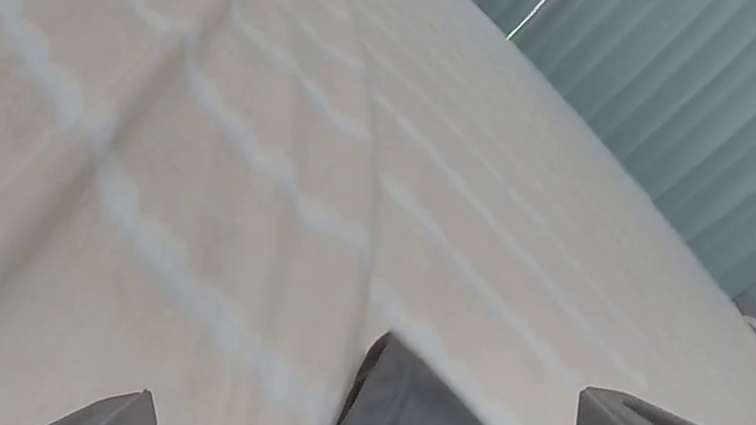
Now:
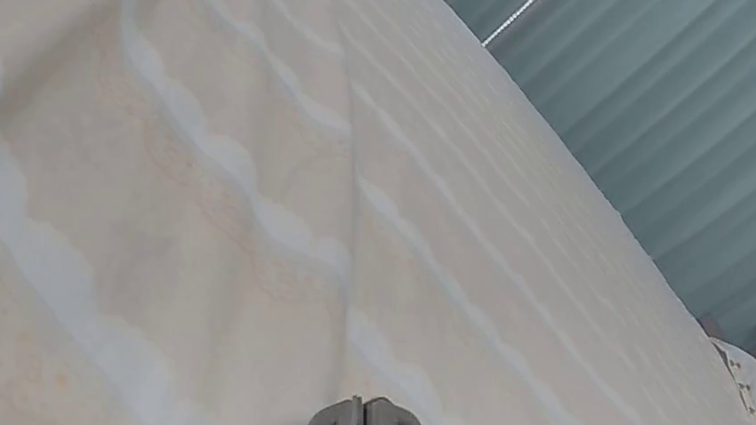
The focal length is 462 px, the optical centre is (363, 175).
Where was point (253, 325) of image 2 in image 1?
[299, 285]
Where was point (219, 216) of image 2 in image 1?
[271, 208]
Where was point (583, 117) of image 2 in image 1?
[611, 101]
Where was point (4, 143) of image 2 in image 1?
[119, 164]
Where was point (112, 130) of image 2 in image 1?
[190, 149]
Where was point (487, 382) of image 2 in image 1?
[490, 338]
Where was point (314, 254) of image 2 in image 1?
[343, 235]
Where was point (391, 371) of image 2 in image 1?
[405, 322]
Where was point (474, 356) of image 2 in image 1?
[478, 316]
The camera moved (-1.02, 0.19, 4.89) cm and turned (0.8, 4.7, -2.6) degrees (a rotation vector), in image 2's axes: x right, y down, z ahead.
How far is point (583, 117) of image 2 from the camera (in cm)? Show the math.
Same point in image 1: (611, 101)
Lens distortion: too large to triangulate
Estimated depth: about 146.4 cm
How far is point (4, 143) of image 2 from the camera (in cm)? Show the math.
Same point in image 1: (119, 164)
Lens distortion: too large to triangulate
Estimated depth: about 9.5 cm
